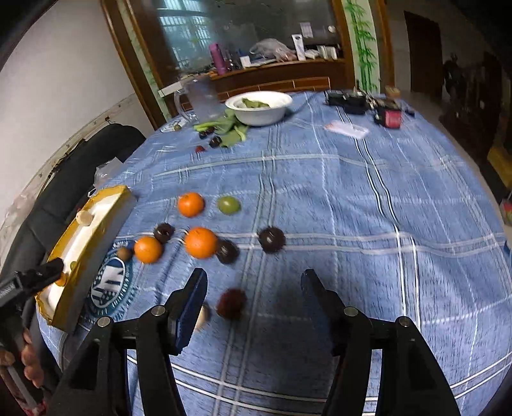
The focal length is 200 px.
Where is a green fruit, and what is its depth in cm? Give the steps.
Location: (228, 205)
Edges: (219, 209), (237, 200)
Size in pixels = sqrt((237 - 219)^2 + (209 - 200)^2) = 20 px
Actual size: about 2.5 cm
Distance = focal length * actual size / size in pixels = 200 * 2.5 / 20 = 25.0 cm
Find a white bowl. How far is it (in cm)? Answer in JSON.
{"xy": [265, 116], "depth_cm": 37.5}
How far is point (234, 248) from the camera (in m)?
0.200
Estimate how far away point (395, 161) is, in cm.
24.1
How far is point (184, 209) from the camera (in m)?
0.255
